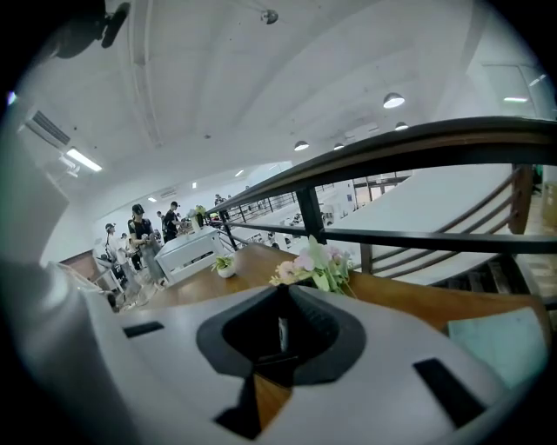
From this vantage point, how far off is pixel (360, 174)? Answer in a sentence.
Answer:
Relative to the camera, pixel (360, 174) sits at a depth of 25.7 centimetres.
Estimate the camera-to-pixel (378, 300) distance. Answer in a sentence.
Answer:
Pixel (378, 300) sits 18.5 centimetres from the camera.
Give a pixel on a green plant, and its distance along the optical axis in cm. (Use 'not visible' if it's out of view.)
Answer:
(224, 266), 42.1 centimetres
